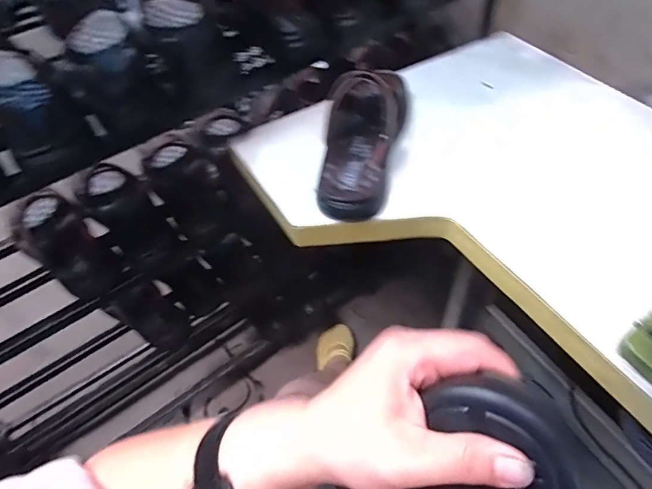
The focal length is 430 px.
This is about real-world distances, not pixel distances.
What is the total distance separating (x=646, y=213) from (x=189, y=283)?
2.674 feet

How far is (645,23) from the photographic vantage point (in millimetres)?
1032

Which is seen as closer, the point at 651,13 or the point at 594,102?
the point at 594,102

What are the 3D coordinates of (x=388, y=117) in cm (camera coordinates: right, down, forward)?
(7.5, -15.2, 51.1)

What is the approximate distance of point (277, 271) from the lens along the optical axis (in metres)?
1.015

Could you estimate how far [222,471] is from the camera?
25.8 centimetres

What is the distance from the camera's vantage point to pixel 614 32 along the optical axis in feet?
3.610

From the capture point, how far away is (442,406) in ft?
0.682

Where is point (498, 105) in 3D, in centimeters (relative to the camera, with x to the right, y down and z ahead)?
(26.7, -21.6, 65.0)

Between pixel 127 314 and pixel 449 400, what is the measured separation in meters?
0.827

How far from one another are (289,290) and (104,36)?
0.726 metres

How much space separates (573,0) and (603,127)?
2.643 ft

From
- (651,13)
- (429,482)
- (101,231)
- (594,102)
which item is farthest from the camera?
(651,13)

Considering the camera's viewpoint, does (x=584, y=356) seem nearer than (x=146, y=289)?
Yes

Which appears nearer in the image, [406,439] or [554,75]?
[406,439]

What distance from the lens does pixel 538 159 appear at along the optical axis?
1.973 ft

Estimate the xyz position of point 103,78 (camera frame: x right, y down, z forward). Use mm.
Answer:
(-277, -207, 553)

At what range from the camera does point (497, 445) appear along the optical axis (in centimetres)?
18.8

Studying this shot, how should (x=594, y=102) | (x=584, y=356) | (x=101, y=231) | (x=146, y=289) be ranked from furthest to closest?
1. (x=146, y=289)
2. (x=101, y=231)
3. (x=594, y=102)
4. (x=584, y=356)

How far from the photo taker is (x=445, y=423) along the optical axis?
0.676 feet

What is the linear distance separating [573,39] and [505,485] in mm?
1384

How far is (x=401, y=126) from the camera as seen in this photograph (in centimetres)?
60.3

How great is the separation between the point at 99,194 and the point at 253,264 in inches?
12.83
